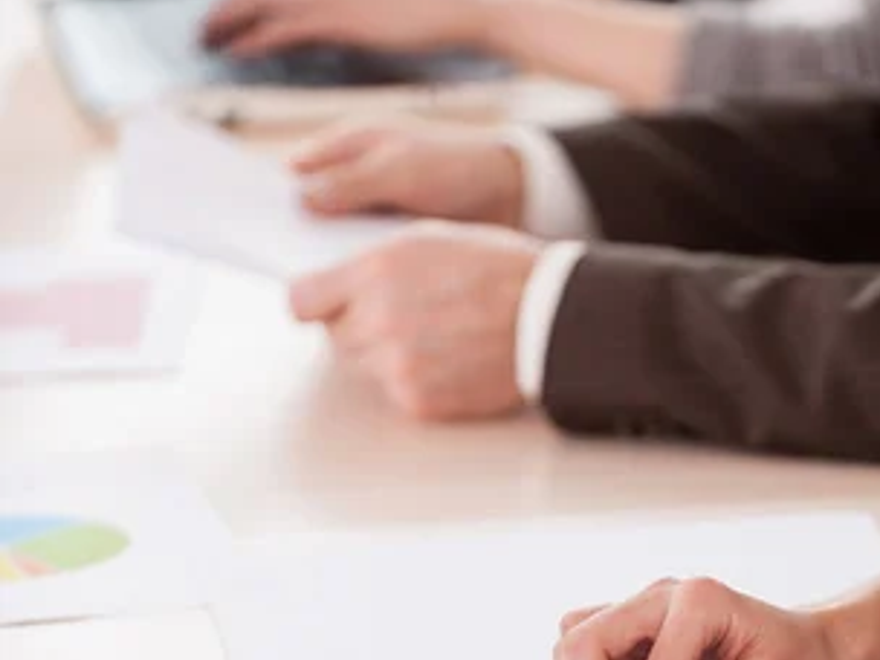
(1) The white shirt cuff located at (542, 314) is how far from the camera (meters)?
Solution: 1.91 meters
